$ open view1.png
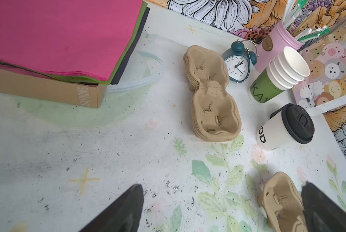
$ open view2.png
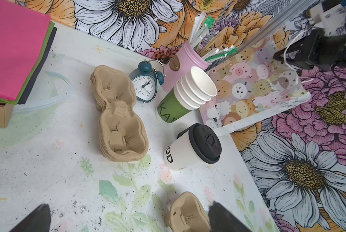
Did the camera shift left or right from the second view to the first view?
Left.

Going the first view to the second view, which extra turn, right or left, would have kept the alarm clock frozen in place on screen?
Left.

